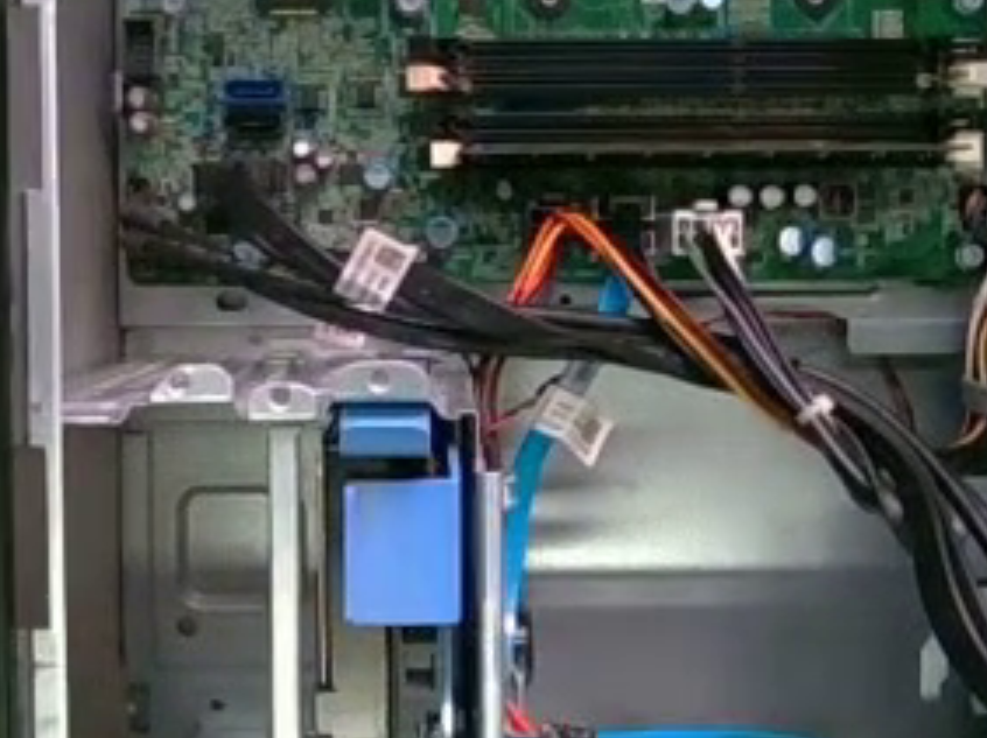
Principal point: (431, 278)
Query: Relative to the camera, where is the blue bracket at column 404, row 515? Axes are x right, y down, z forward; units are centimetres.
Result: (-0.5, 4.3, 25.0)
